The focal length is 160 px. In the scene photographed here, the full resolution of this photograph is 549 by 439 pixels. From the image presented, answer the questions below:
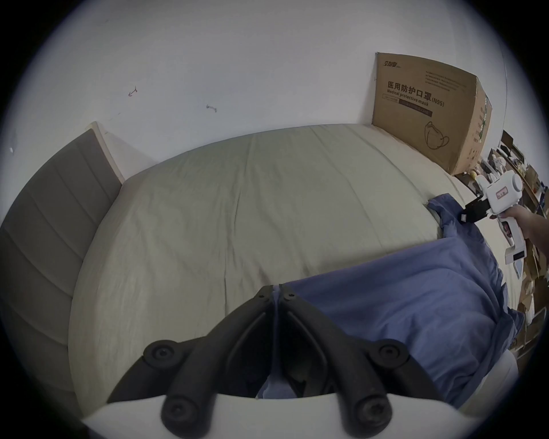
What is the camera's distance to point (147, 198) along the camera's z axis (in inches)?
17.00

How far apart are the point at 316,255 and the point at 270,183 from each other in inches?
8.73

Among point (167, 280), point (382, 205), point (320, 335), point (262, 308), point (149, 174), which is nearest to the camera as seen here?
point (320, 335)

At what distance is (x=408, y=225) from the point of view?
0.267 m

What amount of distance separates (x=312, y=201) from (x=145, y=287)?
37.9 centimetres

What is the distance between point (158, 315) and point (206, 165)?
475 mm

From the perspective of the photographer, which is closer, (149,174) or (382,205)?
(382,205)

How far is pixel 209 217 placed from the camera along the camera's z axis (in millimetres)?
333

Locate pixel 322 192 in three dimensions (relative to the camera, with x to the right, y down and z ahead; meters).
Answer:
(0.109, -0.062, 0.355)

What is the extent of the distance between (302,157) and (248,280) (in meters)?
0.402

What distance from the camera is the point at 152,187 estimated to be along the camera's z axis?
1.566ft

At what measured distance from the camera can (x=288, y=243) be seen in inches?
10.73

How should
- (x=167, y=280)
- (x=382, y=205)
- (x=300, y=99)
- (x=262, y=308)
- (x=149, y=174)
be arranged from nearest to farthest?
1. (x=262, y=308)
2. (x=167, y=280)
3. (x=382, y=205)
4. (x=149, y=174)
5. (x=300, y=99)

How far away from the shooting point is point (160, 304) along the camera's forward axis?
206 millimetres

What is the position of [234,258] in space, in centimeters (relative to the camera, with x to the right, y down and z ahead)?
(-6.8, 6.4, 26.1)

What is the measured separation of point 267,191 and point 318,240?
0.562ft

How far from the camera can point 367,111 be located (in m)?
0.752

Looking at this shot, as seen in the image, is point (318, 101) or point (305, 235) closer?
point (305, 235)

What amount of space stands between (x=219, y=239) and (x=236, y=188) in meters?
0.157

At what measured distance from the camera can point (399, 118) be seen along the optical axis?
0.599 metres

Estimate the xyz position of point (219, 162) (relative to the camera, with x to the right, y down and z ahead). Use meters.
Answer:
(-0.189, -0.199, 0.517)

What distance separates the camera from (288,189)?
372 millimetres

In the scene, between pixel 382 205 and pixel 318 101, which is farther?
pixel 318 101
